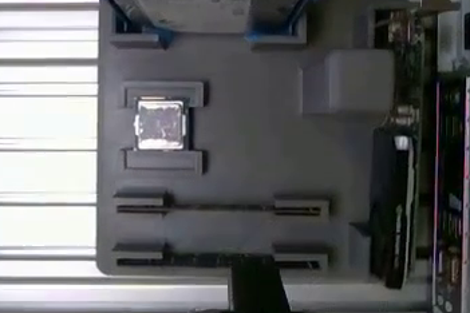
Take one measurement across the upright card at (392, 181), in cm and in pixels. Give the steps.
True size ≈ 9.3 cm
Opposite edges: (389, 286), (395, 125)
Size in the image = √((395 - 389)² + (286 - 125)²) = 161 px
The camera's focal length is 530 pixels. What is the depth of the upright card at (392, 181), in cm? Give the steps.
Depth = focal length · true size / size in the image = 530 · 9.3 / 161 = 30.6 cm
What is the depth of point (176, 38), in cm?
36.5
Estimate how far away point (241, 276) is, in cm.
15.1
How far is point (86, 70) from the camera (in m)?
0.374
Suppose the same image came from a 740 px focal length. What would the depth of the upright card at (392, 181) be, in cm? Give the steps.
Depth = focal length · true size / size in the image = 740 · 9.3 / 161 = 42.7 cm
